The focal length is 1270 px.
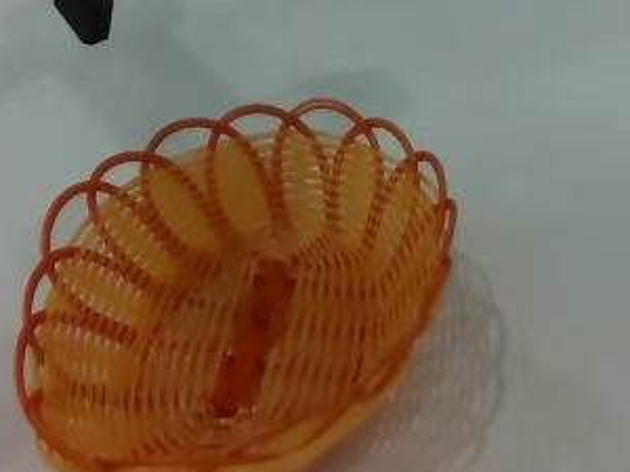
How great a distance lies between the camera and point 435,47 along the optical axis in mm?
633

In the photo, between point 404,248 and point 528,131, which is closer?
point 404,248

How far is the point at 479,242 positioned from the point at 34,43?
11.27 inches

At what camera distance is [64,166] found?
0.565m

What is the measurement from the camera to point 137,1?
2.292 feet

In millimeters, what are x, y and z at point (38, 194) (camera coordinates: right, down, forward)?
(-117, -18, 550)

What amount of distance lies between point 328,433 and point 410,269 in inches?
3.37

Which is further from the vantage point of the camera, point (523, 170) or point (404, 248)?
point (523, 170)

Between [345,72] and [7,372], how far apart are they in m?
0.239

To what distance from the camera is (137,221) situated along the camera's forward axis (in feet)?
1.574

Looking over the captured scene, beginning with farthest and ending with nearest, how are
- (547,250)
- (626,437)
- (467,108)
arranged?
(467,108), (547,250), (626,437)

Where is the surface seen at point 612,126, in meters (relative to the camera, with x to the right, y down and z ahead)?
(0.133, -0.049, 0.561)

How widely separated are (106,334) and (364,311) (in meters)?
0.090

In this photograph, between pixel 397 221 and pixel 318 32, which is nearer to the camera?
pixel 397 221

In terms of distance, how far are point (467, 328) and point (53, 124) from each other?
24.0 cm

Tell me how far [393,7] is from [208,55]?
0.344 feet

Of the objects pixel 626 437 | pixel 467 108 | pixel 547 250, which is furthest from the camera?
pixel 467 108

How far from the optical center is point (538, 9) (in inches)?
25.98

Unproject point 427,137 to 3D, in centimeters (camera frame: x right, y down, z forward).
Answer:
(5.0, -4.4, 56.5)

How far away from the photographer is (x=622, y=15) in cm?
64.7

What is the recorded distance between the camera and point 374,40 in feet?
2.111

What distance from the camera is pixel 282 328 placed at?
452 mm

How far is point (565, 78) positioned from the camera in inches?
23.57
